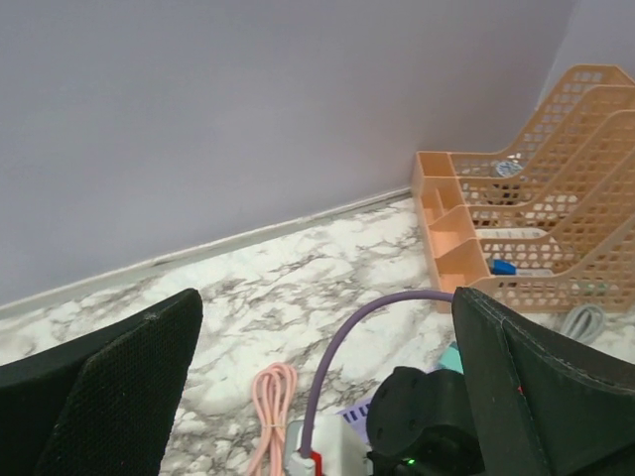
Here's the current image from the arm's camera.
| lens-to-point (552, 386) distance | 7.8 cm. |
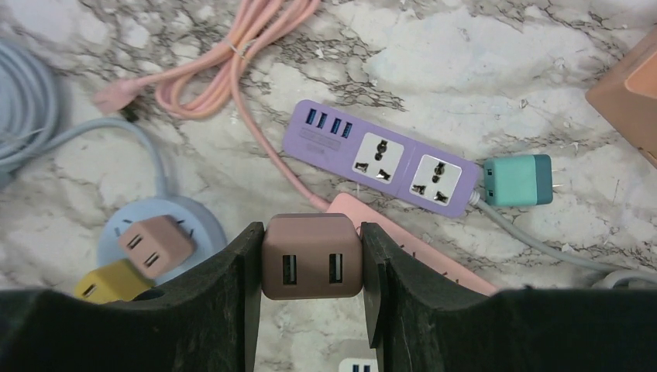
| lens-to-point (383, 193) distance | 30.3 cm. |
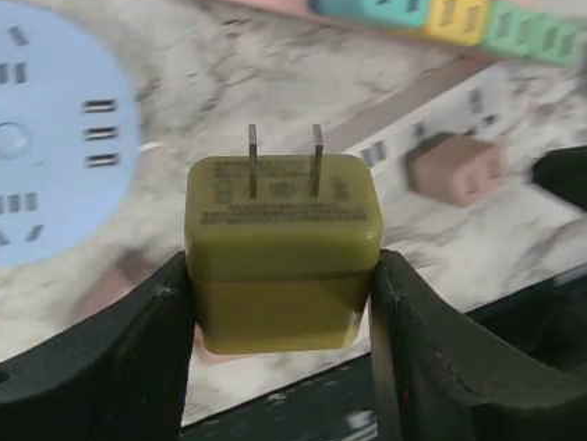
| lens-to-point (59, 43) distance | 24.2 cm. |
